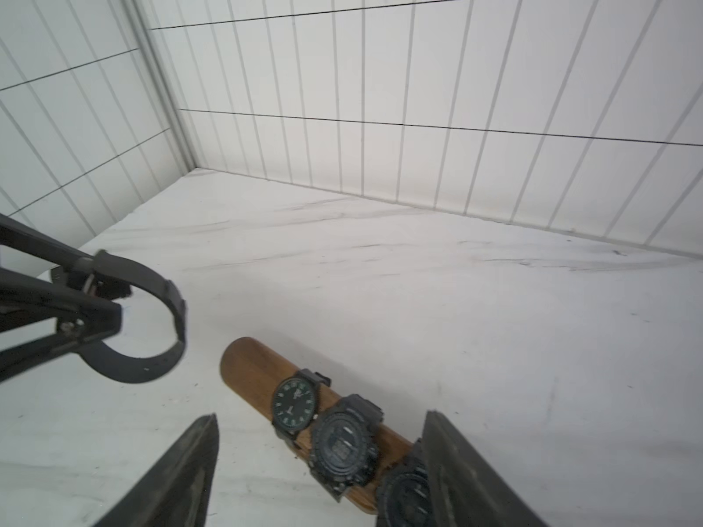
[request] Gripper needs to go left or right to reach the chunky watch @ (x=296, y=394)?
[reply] left
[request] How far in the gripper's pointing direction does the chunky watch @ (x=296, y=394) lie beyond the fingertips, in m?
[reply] 0.121m
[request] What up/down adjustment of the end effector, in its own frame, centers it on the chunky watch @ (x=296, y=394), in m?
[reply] down: 0.124m
